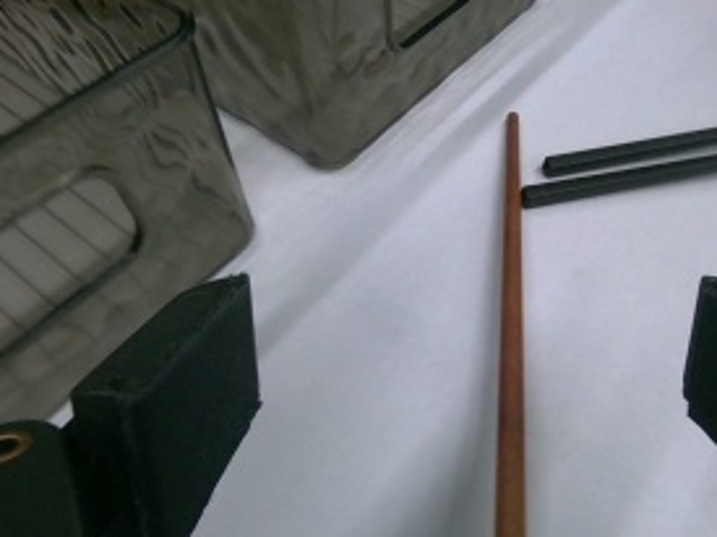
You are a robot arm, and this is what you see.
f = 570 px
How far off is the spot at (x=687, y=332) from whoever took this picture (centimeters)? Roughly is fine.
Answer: 16 centimeters
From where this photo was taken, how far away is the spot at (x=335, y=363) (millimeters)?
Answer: 168 millimeters
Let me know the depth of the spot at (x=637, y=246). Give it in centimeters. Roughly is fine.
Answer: 18 centimeters
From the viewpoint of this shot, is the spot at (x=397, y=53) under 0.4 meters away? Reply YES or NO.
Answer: YES
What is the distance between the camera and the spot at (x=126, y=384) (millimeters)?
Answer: 70 millimeters
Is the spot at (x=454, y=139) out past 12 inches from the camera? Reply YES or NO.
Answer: NO
